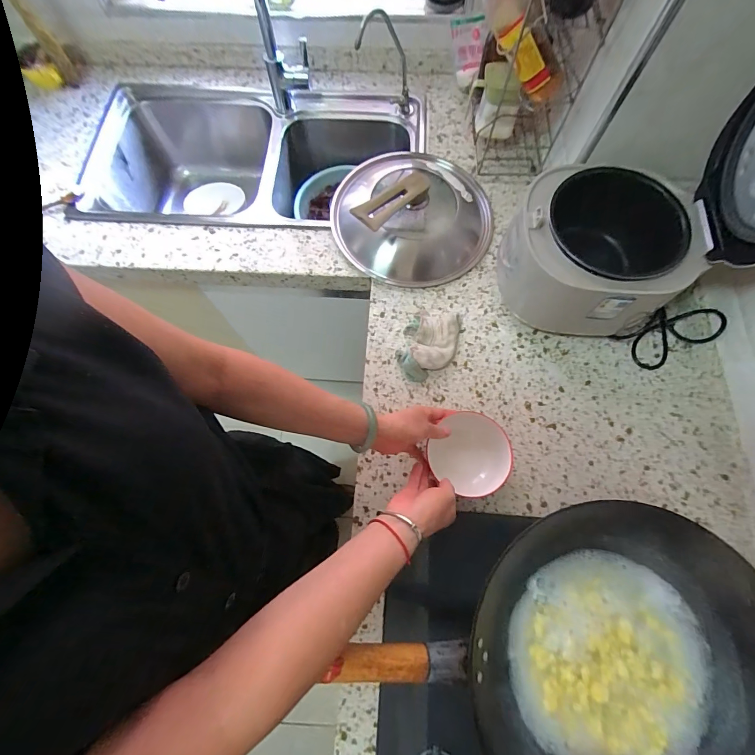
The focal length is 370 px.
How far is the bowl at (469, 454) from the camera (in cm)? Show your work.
Endpoints: (469, 411), (469, 498)
True span ~ 13.3 cm
Apparent span = 498 - 411 = 87 px
Distance from the camera = focal length * true span / apparent span = 370 * 13.3 / 87 = 56.6 cm
